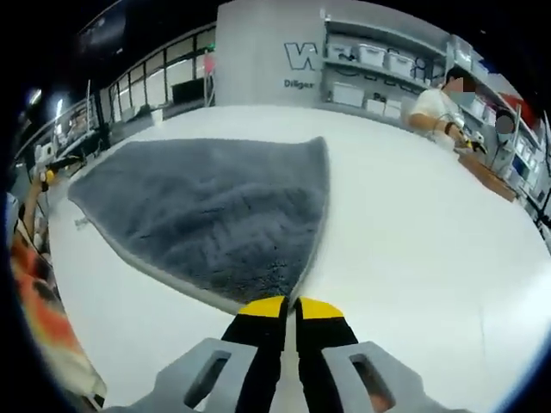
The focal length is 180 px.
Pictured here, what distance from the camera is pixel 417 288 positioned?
4.83 inches

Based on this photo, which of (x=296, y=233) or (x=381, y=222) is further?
(x=381, y=222)

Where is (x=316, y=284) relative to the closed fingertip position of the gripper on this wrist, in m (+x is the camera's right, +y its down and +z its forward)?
(0.013, -0.001, 0.005)

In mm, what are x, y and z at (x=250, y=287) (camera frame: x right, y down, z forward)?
(-26, 54, 125)

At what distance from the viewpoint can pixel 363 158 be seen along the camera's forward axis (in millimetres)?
339

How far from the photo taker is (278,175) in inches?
9.42

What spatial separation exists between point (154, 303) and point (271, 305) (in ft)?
0.328

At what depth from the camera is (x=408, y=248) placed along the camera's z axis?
16.0 centimetres

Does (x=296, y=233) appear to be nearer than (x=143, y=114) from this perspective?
Yes

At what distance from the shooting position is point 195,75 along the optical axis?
2.634m

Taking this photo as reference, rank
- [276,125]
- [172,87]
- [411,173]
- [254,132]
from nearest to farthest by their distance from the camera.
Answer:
[411,173] < [254,132] < [276,125] < [172,87]

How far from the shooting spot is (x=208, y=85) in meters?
2.097

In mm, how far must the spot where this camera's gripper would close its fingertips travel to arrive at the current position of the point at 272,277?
23

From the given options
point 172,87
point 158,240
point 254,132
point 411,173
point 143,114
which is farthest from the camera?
point 172,87

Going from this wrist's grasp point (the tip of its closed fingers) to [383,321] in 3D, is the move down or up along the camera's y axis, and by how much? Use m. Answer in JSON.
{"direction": "down", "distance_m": 0.025}

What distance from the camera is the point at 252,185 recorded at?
21.5cm

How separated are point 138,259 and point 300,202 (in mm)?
182

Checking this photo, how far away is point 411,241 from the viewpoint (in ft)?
0.549

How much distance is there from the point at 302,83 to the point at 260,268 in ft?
9.054

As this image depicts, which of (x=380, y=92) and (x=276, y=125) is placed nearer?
(x=276, y=125)

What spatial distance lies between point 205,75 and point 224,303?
10.077 feet

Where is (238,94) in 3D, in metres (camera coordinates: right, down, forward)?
(-0.722, -1.841, 2.281)

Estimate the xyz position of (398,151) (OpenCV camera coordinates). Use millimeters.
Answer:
(326, -183, 431)

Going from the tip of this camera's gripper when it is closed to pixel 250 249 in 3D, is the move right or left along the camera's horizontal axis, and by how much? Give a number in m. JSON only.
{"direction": "left", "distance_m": 0.040}

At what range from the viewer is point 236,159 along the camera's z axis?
28.0cm

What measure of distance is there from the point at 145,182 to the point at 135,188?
0.022 metres

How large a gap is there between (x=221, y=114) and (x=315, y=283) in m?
0.860
